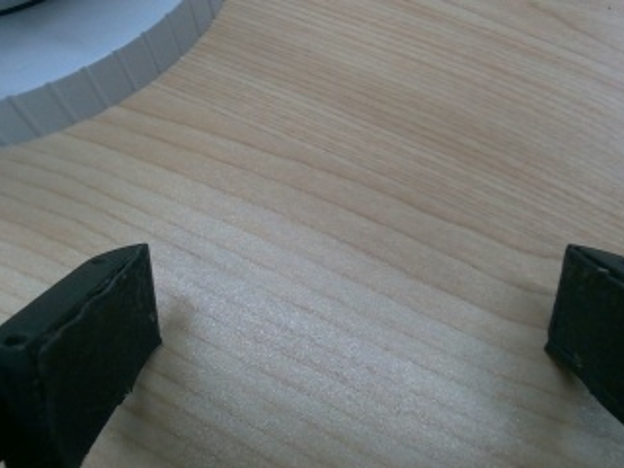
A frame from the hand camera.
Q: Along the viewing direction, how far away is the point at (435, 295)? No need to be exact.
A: 0.10 meters
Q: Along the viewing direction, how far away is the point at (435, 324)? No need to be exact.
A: 0.10 meters
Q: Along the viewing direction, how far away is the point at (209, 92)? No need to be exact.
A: 0.13 meters
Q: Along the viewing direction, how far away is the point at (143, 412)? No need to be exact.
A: 0.09 meters
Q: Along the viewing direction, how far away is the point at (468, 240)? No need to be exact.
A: 0.11 meters
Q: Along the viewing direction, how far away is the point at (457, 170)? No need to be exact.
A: 0.12 meters
